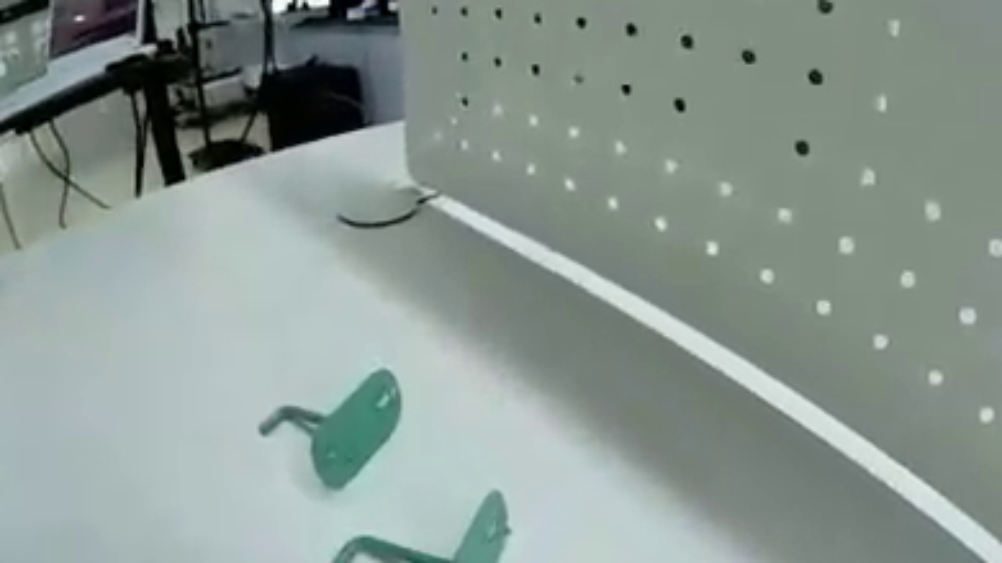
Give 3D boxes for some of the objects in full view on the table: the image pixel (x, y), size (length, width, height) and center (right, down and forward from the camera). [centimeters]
green metal hook: [342, 440], [5.1, 3.2, 2.3], [-5.9, 4.8, 16.3] cm

